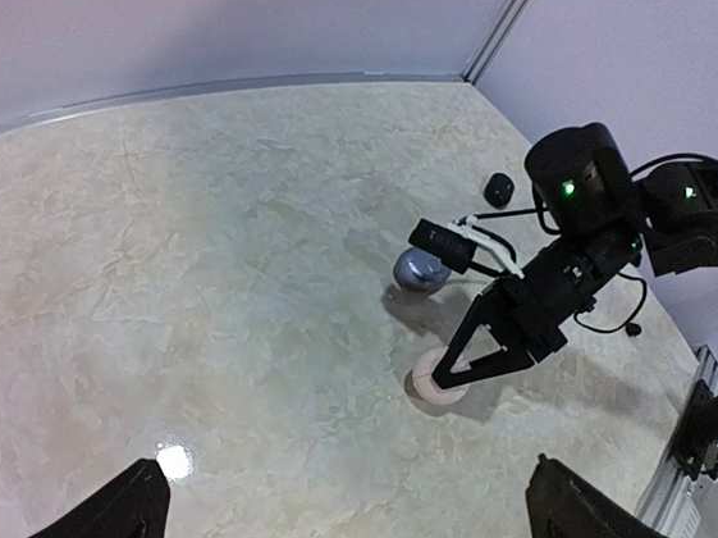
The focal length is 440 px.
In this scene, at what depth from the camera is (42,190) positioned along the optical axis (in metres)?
0.338

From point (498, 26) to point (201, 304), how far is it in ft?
2.612

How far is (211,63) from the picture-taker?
1.672 ft

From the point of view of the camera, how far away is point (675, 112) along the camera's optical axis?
0.583m

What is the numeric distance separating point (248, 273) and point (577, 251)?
27.7 centimetres

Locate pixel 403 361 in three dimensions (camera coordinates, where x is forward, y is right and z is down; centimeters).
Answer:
(38.7, 4.1, 8.4)

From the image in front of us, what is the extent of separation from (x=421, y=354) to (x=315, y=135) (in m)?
0.300

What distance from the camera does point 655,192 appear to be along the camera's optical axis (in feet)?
0.924

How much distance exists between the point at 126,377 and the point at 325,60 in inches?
21.41

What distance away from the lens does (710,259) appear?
0.256 m

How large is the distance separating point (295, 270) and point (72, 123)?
305 mm

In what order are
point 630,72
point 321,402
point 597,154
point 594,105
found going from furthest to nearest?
point 594,105, point 630,72, point 321,402, point 597,154

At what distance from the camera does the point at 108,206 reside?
0.359 metres

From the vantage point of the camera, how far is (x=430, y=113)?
26.52 inches

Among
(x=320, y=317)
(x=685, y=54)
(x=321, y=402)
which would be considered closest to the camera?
(x=321, y=402)

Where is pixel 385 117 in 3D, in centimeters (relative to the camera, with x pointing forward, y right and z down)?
(61.4, 4.0, -22.2)

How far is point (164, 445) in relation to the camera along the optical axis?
10.66 inches

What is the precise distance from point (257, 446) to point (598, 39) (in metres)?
0.833

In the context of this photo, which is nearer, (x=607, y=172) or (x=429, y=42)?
(x=607, y=172)

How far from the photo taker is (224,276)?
368 mm

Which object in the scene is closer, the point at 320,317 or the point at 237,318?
the point at 237,318

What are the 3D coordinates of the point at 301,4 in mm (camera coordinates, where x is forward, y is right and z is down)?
(509, -75, -355)

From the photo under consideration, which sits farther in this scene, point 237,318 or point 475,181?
point 475,181
